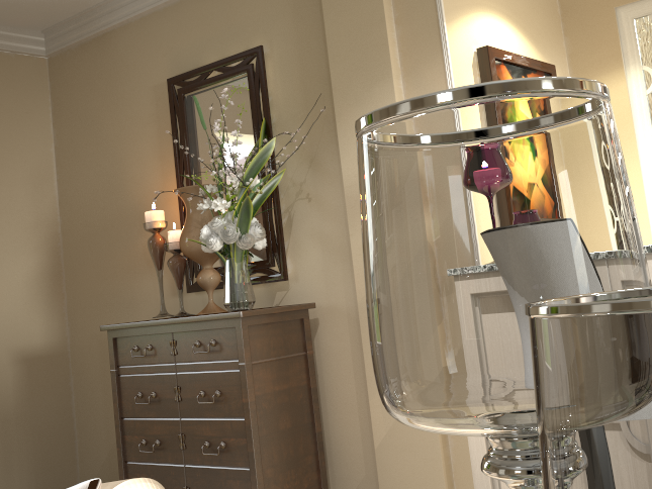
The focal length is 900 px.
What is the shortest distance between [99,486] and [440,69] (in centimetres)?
220

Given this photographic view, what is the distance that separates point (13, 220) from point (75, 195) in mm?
333

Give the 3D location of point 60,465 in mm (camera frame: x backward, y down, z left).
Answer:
(-4528, 1105, 1334)

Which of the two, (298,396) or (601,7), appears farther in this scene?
(601,7)

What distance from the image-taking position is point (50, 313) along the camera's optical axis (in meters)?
4.57

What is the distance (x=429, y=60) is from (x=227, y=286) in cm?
112

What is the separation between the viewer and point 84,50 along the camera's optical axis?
4.52 metres

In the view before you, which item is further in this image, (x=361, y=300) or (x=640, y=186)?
(x=640, y=186)

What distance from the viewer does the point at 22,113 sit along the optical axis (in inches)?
180

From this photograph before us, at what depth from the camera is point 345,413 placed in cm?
354

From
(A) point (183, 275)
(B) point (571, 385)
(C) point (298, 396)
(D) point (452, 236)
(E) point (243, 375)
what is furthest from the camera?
(A) point (183, 275)

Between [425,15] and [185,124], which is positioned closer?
[425,15]

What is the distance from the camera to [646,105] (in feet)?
12.7

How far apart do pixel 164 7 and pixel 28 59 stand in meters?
0.96

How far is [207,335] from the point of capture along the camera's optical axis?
3.37 m

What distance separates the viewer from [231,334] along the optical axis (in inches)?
130

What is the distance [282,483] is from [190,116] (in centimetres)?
168

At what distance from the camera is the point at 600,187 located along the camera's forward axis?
2.45ft

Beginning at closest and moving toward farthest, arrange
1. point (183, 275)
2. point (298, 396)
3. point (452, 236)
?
point (452, 236) < point (298, 396) < point (183, 275)

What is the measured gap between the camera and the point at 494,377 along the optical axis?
716 millimetres

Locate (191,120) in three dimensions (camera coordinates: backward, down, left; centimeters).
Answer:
(-404, -56, 61)

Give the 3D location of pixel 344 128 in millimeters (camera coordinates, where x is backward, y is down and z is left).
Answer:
(-3423, -445, -70)

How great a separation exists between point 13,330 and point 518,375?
160 inches
